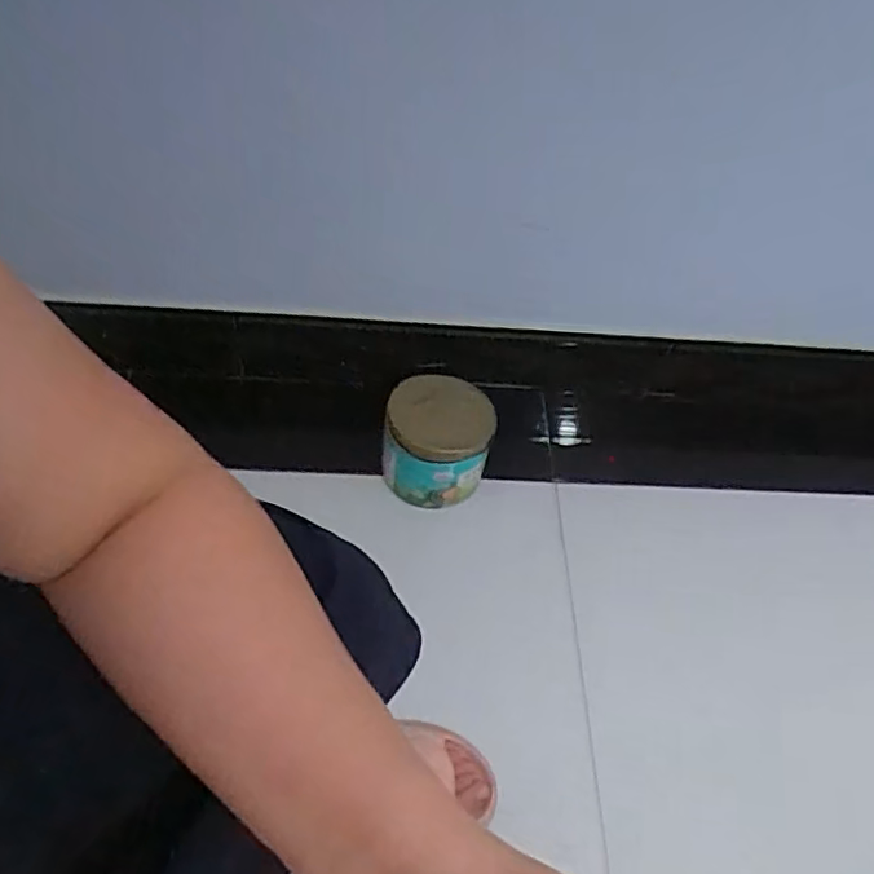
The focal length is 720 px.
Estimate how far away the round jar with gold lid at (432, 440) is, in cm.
92.0
